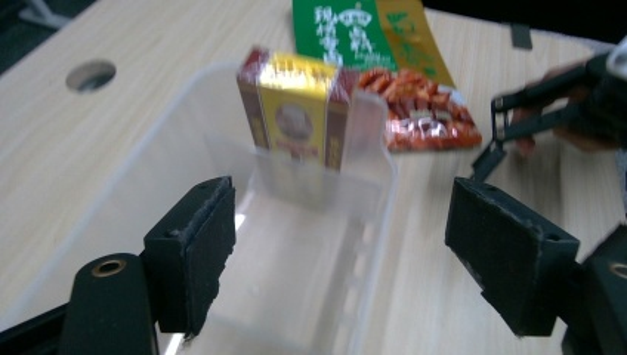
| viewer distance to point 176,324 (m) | 0.070 |
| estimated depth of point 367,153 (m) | 0.230 |
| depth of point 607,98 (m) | 0.188 |
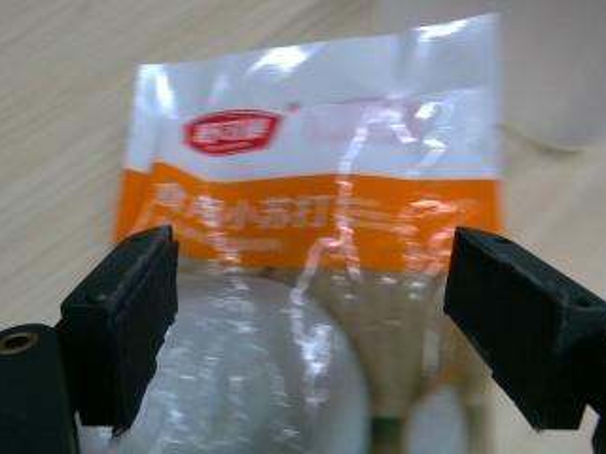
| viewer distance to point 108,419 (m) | 0.067 |
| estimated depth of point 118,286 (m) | 0.068 |
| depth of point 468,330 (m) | 0.094 |
